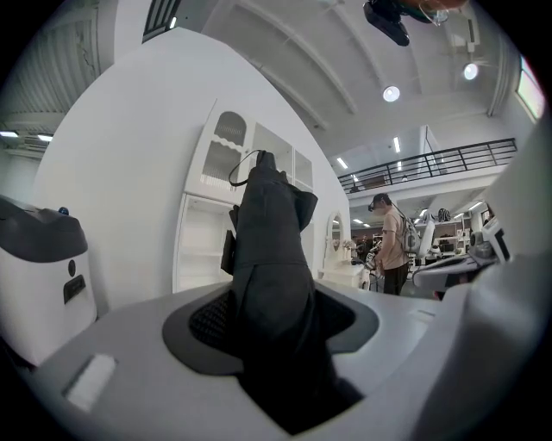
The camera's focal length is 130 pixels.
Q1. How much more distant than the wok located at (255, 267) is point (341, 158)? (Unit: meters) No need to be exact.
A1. can't see any wok

